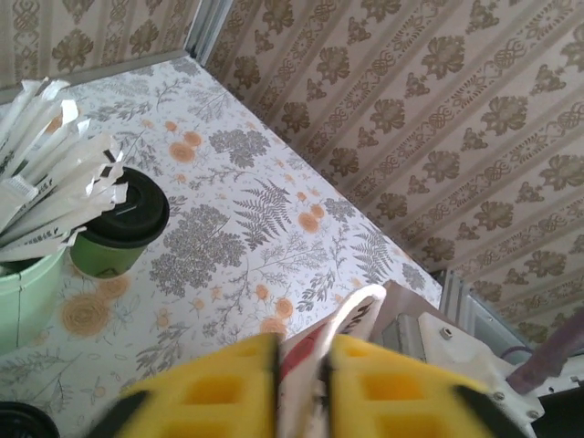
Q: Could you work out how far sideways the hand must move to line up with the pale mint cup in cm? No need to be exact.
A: 19cm left
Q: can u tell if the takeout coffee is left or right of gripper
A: left
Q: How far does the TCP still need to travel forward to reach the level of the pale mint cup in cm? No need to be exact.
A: 13cm
